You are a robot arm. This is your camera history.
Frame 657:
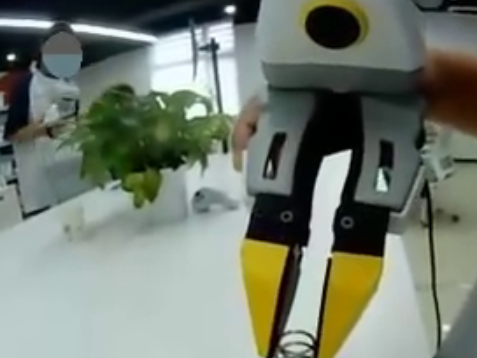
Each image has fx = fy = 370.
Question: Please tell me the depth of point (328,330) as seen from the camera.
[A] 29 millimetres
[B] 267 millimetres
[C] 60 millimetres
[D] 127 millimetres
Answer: D

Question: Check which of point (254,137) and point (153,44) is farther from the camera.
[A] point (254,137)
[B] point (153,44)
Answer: B

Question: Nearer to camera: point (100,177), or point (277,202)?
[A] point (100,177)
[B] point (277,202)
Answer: B

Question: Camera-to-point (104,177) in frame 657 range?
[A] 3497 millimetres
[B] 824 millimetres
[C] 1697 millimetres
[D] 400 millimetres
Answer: B

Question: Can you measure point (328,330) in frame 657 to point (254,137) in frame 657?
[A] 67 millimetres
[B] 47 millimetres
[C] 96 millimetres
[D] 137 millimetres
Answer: C

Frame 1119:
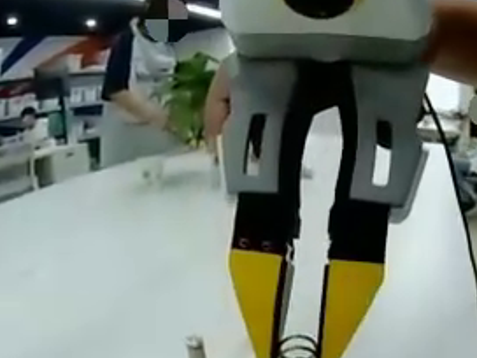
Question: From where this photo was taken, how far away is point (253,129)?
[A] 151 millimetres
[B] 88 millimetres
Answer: A

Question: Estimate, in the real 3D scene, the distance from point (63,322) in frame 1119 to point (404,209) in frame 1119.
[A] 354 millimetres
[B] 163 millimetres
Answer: A

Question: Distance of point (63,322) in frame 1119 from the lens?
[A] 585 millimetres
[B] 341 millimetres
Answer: B

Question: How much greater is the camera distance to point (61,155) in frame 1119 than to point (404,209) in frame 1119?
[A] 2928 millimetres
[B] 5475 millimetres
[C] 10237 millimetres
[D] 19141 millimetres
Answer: A

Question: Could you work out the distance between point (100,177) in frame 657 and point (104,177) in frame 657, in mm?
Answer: 11 millimetres

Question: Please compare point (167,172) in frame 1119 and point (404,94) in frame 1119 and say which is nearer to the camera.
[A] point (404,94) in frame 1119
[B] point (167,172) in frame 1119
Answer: A

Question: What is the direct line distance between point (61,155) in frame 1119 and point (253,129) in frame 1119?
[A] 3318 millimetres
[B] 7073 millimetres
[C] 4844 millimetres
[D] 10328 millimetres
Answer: A

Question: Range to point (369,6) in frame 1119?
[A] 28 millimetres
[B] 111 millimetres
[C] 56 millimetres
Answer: B

